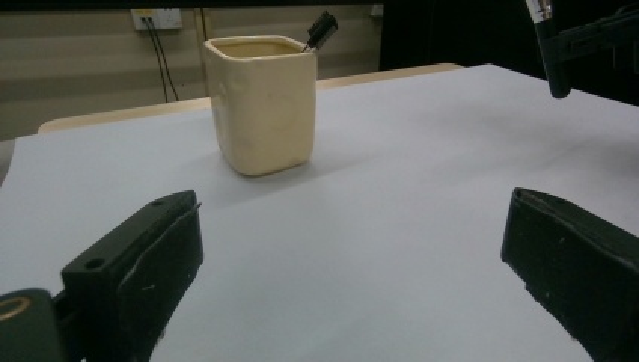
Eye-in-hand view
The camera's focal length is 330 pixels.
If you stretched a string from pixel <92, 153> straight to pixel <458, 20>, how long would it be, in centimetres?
144 cm

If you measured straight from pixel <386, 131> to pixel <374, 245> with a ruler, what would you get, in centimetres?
20 cm

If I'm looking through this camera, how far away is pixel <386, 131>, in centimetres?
40 cm

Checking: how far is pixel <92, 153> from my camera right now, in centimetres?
33 cm

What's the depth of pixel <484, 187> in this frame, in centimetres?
31 cm

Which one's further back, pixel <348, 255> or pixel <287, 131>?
pixel <287, 131>

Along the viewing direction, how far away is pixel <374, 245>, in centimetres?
24 cm

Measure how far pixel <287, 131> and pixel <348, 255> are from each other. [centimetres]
12 cm

